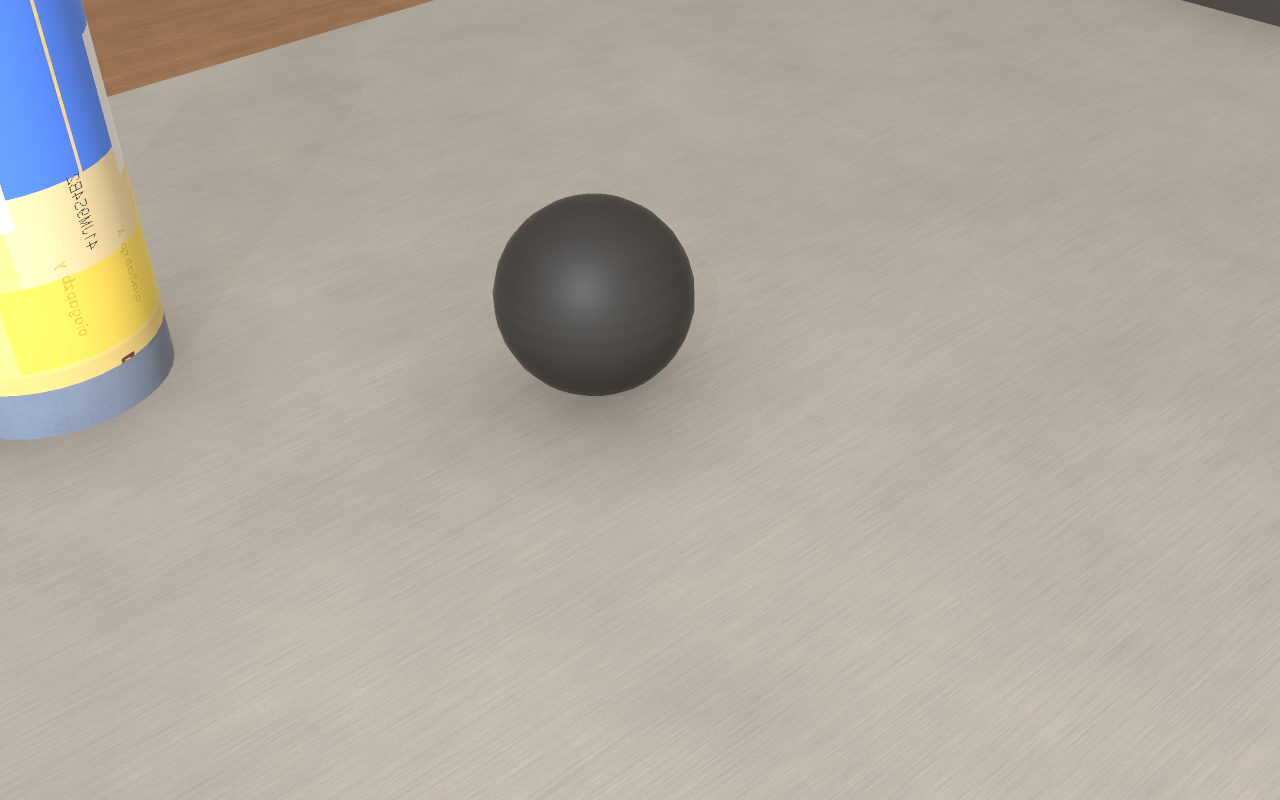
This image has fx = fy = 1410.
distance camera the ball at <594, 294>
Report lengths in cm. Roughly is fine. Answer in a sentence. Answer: It's roughly 37 cm from the lens.
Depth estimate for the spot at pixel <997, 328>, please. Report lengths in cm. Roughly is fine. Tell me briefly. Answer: Somewhere near 43 cm.
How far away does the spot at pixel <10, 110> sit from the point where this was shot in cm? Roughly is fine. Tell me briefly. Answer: 35 cm or so.
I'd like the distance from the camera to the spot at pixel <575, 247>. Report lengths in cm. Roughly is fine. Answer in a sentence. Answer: The camera is 37 cm from the spot at pixel <575, 247>.
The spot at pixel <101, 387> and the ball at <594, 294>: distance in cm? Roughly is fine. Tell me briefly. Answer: Straight line: 15 cm.
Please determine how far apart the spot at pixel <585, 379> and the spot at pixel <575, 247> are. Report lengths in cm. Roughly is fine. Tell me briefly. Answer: Estimated: 4 cm.
